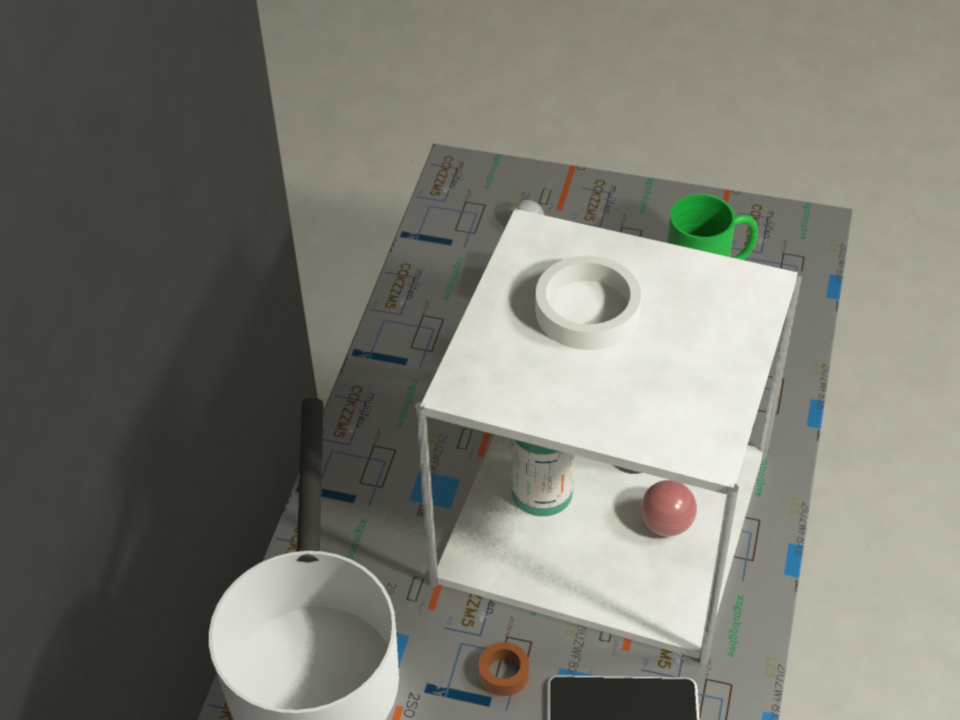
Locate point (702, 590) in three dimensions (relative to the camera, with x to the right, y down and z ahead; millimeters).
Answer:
(219, 227, 1543)

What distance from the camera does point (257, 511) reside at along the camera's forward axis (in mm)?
2286

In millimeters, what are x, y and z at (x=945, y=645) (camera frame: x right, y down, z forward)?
(705, 433, 2372)

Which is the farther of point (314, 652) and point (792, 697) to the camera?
point (792, 697)

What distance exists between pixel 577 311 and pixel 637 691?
0.365 meters

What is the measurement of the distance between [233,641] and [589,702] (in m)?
0.344

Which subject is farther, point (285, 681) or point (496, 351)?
point (285, 681)

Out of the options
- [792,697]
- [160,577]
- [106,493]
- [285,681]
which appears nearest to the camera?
[285,681]

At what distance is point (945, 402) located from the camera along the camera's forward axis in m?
2.681

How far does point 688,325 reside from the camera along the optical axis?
1412mm

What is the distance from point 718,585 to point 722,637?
143 millimetres

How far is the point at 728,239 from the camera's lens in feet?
5.704

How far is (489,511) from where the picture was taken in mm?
1610

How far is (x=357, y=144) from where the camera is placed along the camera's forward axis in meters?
3.147

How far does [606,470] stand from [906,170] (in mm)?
1660

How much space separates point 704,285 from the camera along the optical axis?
144.4cm

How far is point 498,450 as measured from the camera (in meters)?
1.661
